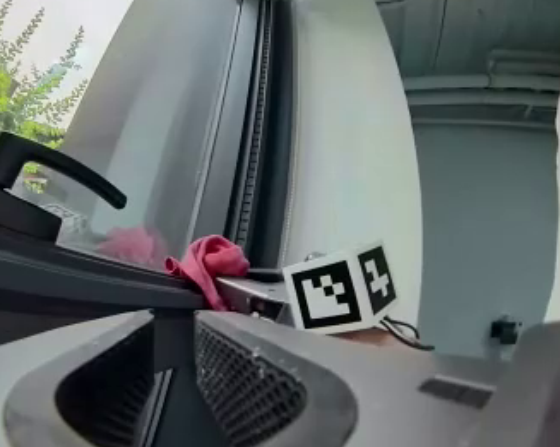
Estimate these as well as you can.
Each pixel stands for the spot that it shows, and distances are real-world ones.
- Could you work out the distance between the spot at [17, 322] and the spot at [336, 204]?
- 449 mm.
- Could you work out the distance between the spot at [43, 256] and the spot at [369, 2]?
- 829 mm.
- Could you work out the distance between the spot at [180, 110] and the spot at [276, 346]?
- 515 mm.
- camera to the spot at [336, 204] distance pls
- 464 mm.
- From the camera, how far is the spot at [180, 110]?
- 472 mm.
